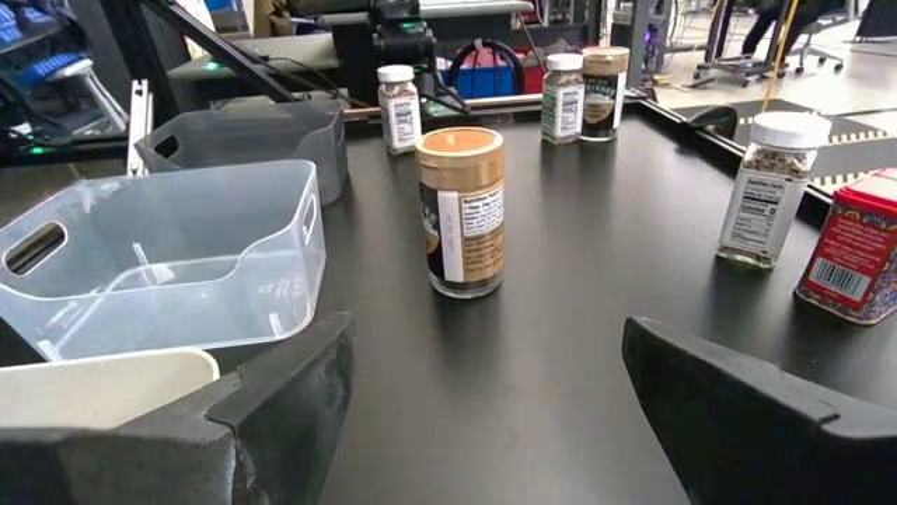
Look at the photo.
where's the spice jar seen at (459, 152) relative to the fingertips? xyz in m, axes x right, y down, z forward (-0.008, -0.083, 0.174)
